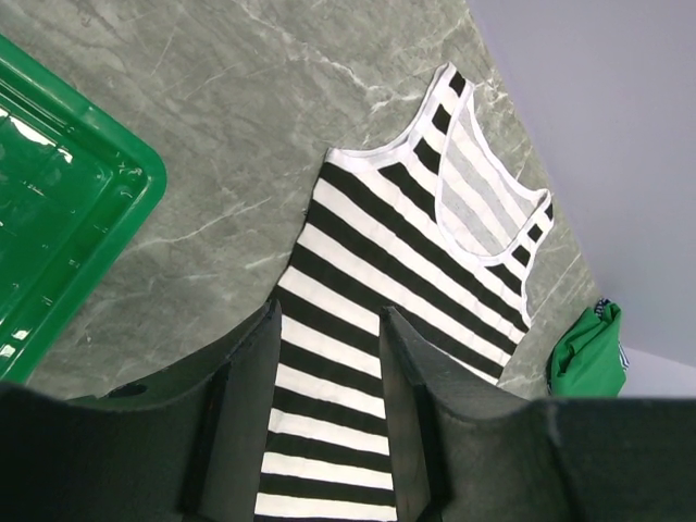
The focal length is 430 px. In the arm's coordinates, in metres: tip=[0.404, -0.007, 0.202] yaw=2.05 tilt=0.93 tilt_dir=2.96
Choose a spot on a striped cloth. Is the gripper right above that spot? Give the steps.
Striped cloth: pixel (421, 225)
Where the gripper would land: (166, 247)
Error right in the image ≈ 0.252 m
Error up in the image ≈ 0.001 m
Image right, in the arm's axes = (cos(yaw), sin(yaw)) = (cos(2.05), sin(2.05)) = (-0.461, 0.887)
Image up, in the arm's axes = (-sin(yaw), cos(yaw)) = (-0.887, -0.461)
Move = error right × image right + error up × image up = 0.252 × (-0.461, 0.887) + 0.001 × (-0.887, -0.461) = (-0.117, 0.223) m
Goal = tip + move = (0.404, -0.007) + (-0.117, 0.223) = (0.287, 0.216) m
Distance to move = √((-0.117)² + 0.223²) = 0.252 m
Lined up (within 0.02 m)? 0.252 ≥ 0.02, so no
